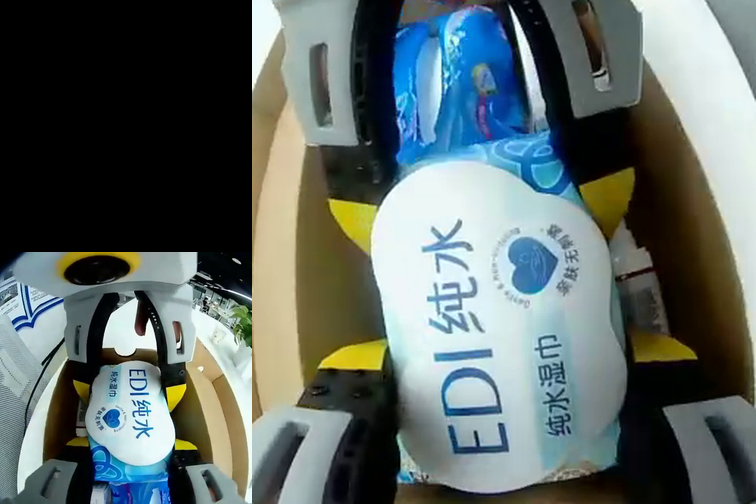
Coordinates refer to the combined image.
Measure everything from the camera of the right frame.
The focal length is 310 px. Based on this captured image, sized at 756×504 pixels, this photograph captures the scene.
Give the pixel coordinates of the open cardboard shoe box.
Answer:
[264,275]

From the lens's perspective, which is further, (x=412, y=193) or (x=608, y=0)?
(x=412, y=193)

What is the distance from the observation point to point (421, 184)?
0.318 feet

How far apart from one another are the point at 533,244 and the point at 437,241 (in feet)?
0.095

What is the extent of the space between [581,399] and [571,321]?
0.081ft

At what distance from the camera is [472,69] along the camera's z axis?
152mm

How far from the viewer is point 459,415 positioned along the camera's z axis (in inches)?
3.36

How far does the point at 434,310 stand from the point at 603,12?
3.78 inches

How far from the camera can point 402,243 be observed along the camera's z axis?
9.6 cm

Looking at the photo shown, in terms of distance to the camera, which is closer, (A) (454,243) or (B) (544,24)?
(B) (544,24)

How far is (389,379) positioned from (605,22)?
118 millimetres

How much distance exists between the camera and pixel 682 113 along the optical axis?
186 millimetres

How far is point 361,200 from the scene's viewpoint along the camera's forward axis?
0.321 ft

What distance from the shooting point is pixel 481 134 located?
0.149 metres

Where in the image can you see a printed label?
[642,290]

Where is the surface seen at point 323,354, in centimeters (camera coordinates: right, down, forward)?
(-7.9, 4.9, 11.7)

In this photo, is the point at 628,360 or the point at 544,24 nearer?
the point at 544,24

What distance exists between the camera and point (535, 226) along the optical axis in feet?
0.306

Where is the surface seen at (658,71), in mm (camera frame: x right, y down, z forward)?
(126, -139, 197)
